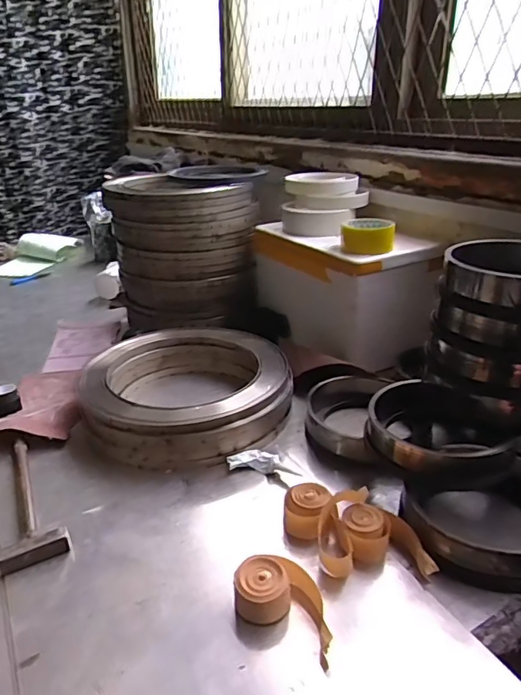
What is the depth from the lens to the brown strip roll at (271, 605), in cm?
48.1
